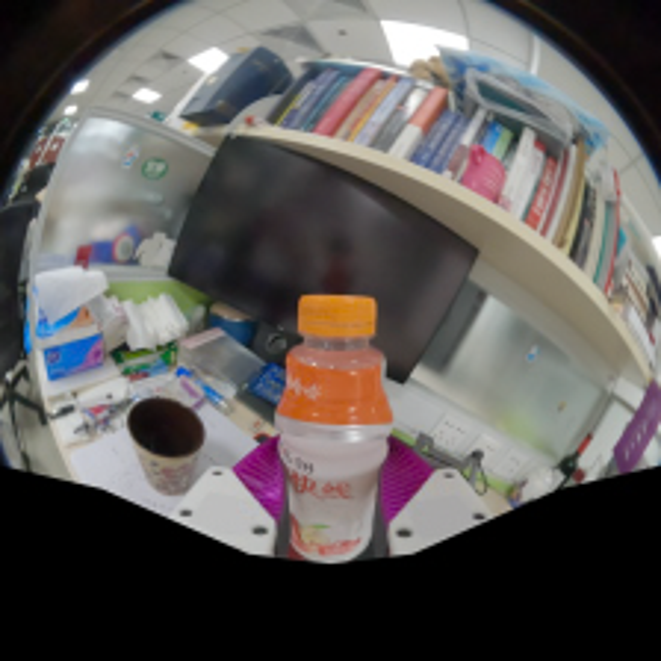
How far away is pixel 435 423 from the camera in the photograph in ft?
1.782

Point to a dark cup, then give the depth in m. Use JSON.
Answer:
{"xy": [166, 444], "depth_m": 0.260}

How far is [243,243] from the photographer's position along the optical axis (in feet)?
1.427

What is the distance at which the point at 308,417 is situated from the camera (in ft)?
0.317

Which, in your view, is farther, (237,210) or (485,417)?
(485,417)

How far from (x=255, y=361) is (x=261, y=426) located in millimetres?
140

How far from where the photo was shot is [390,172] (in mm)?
317

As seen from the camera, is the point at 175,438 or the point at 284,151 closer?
the point at 175,438

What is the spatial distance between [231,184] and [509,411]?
0.793 m

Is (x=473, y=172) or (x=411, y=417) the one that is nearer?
(x=473, y=172)

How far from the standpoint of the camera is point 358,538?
0.354 feet

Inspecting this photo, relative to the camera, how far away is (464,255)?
432 millimetres

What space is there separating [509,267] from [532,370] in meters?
0.273

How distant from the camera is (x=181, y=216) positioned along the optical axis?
1.389ft

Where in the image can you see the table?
[119,473]

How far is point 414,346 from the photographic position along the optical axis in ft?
1.602

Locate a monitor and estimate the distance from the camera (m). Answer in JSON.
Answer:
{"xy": [320, 252], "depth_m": 0.442}

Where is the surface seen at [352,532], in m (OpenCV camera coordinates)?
(0.011, 0.109, 0.105)

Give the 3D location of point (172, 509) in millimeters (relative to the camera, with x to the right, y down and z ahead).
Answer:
(-188, 212, 197)

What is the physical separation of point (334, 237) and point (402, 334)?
8.72 inches
